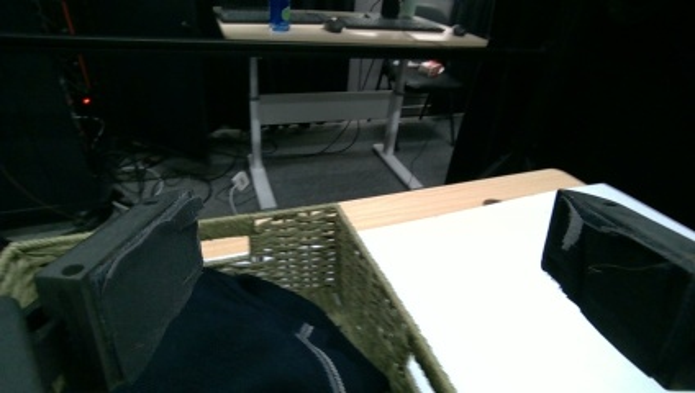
(1) What's the depth of the basket @ 328,246 in this frame in cm? Digits only. Not visible? Then just say "skip".
Solution: 35.9
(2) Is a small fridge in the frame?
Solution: No
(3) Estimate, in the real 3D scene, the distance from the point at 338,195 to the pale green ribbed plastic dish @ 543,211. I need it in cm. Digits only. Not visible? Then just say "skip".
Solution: skip
(4) Relative to the camera, is the point at 463,254 farther off than the point at 302,354?
Solution: Yes
